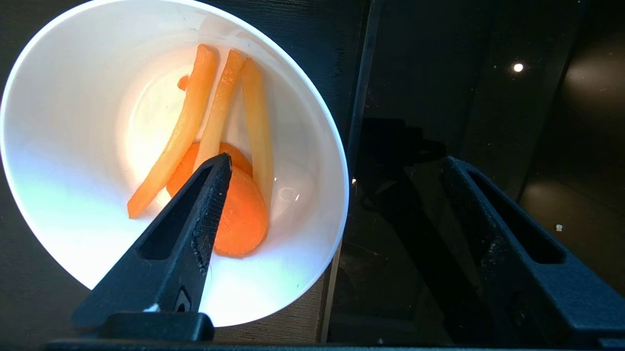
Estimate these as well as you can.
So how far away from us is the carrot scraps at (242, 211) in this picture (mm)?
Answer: 145
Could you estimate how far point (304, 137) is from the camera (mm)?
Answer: 140
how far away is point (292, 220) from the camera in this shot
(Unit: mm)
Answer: 147
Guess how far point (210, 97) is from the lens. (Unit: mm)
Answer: 143
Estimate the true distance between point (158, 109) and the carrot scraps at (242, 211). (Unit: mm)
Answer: 62
